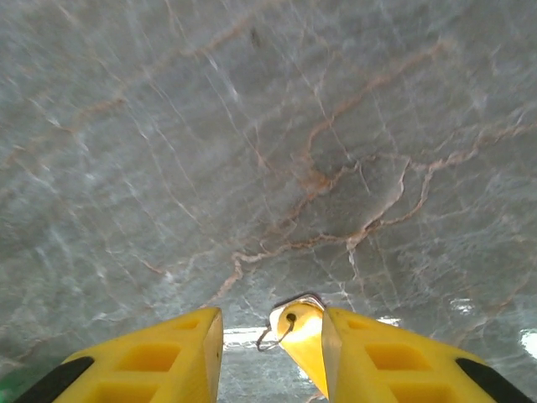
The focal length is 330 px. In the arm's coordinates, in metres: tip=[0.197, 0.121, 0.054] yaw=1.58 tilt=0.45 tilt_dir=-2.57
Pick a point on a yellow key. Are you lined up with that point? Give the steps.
Yellow key: pixel (304, 336)
Spot straight below the gripper: (298, 275)
Error right in the picture ≈ 0.003 m
Error up in the picture ≈ -0.023 m
Picture right, in the arm's axes = (cos(yaw), sin(yaw)) = (cos(1.58), sin(1.58)) = (-0.009, 1.000)
Picture up, in the arm's axes = (-sin(yaw), cos(yaw)) = (-1.000, -0.009)
Move = error right * picture right + error up * picture up = 0.003 * (-0.009, 1.000) + (-0.023) * (-1.000, -0.009) = (0.023, 0.003) m
Target = tip + move = (0.197, 0.121) + (0.023, 0.003) = (0.220, 0.124) m
Length of the move = sqrt(0.023^2 + 0.003^2) = 0.023 m
Lined up (within 0.02 m)? 0.023 >= 0.02, so no
